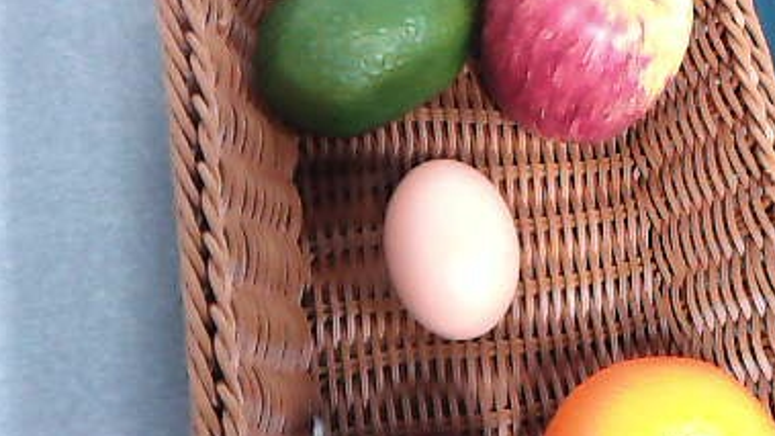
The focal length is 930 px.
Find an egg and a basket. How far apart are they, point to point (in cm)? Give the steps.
Egg: at (450, 232), depth ~ 29.3 cm
Basket: at (669, 236), depth ~ 34.4 cm
Gap in the image plane ~ 7.8 cm
Depth gap = 34.4 - 29.3 = 5.1 cm
Straight-line distance = sqrt(gap in the image plane**2 + depth gap**2) = sqrt(7.8**2 + 5.1**2) = 9.3 cm
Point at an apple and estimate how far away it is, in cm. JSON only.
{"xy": [587, 5], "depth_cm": 29.3}
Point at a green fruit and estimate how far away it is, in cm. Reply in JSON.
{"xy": [369, 37], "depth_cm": 29.2}
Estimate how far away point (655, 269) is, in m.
0.347
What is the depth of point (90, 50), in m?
0.340
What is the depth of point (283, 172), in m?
0.318
